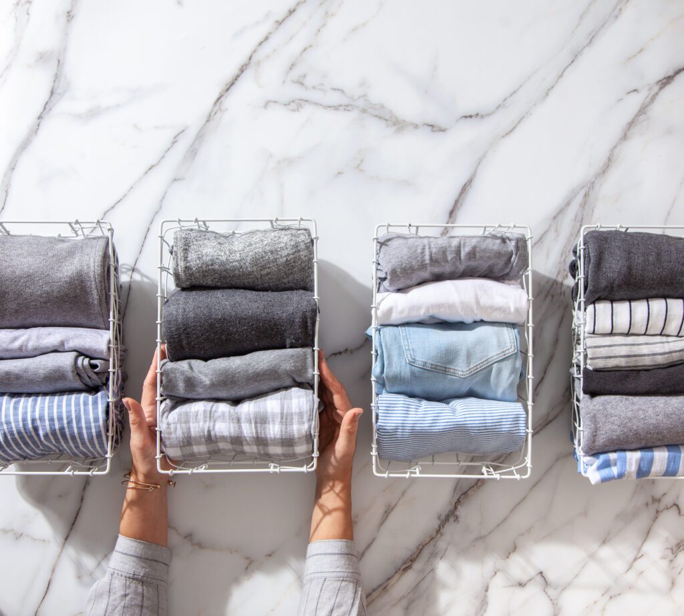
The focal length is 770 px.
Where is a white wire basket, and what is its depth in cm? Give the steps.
Position in the image: (161, 298)
Endpoints: (220, 220), (234, 472)
Size in pixels = sqrt((234 - 220)**2 + (472 - 220)**2) = 252 px
Actual size ~ 32.7 cm
Distance = focal length * actual size / size in pixels = 770 * 32.7 / 252 = 99.9 cm
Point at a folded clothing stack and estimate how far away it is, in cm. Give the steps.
Position in the image: (240, 345)
Endpoints: (232, 456), (246, 232)
Size in pixels = sqrt((246 - 232)**2 + (456 - 232)**2) = 224 px
Actual size ~ 26.3 cm
Distance = focal length * actual size / size in pixels = 770 * 26.3 / 224 = 90.4 cm
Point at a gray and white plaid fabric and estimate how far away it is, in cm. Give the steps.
Position in the image: (240, 426)
Endpoints: (162, 432), (312, 421)
Size in pixels = sqrt((312 - 162)**2 + (432 - 421)**2) = 150 px
Actual size ~ 17.7 cm
Distance = focal length * actual size / size in pixels = 770 * 17.7 / 150 = 90.9 cm
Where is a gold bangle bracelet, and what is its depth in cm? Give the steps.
Position in the image: (143, 484)
Endpoints: (121, 482), (175, 486)
Size in pixels = sqrt((175 - 121)**2 + (486 - 482)**2) = 54 px
Actual size ~ 6.8 cm
Distance = focal length * actual size / size in pixels = 770 * 6.8 / 54 = 97.0 cm
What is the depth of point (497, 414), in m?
0.907
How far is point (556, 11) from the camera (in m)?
0.989
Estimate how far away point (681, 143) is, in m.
1.000
